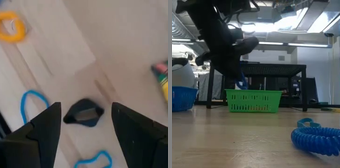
The distance from the camera to the small black clip at (84, 113) comes out to 20.1 centimeters.
The distance from the camera to the spot at pixel (7, 73) comes out to 23.5 centimeters.
The distance from the camera to the spot at pixel (78, 150) comes out to 22.9 centimeters.
The distance from the camera to the spot at pixel (125, 109) comes out to 9.3 centimeters.
The distance from the camera to the spot at pixel (44, 134) comes out to 6.3 centimeters.
The distance from the camera to the spot at pixel (32, 43) comes out to 21.7 centimeters.
